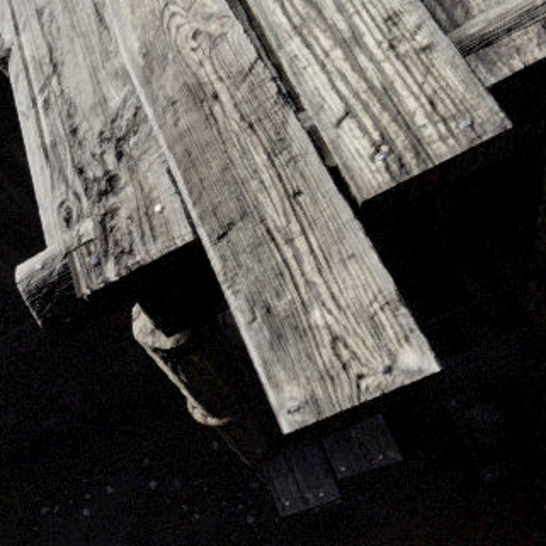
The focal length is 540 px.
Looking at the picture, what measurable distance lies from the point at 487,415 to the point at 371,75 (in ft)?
12.9

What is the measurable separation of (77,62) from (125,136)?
0.53 metres

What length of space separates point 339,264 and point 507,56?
845 millimetres

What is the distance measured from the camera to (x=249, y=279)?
1771 millimetres

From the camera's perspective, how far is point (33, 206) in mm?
4493

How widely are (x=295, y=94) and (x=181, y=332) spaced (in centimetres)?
131

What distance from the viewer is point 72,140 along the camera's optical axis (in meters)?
2.21

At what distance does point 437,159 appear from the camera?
1769 mm

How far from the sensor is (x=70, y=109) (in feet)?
7.48

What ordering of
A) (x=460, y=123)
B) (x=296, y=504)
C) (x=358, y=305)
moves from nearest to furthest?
1. (x=358, y=305)
2. (x=460, y=123)
3. (x=296, y=504)

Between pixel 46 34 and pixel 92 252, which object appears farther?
pixel 46 34

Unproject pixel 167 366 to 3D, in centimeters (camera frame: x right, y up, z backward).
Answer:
(-60, -53, -296)

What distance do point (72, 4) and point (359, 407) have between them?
224 centimetres

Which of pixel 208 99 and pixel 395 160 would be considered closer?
pixel 395 160

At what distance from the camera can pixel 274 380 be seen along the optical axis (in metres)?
1.65

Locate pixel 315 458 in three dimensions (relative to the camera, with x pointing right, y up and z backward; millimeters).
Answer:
(298, -1371, -3974)

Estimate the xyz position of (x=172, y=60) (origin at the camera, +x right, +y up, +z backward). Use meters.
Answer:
(-0.41, 0.84, -2.21)

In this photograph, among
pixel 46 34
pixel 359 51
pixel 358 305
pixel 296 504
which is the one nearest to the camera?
pixel 358 305

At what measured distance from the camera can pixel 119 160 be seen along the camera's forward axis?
2102 millimetres

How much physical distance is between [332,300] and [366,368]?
0.75ft

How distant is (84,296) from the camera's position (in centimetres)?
190

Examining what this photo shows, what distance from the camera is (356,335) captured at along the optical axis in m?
1.62

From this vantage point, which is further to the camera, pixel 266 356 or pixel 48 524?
pixel 48 524
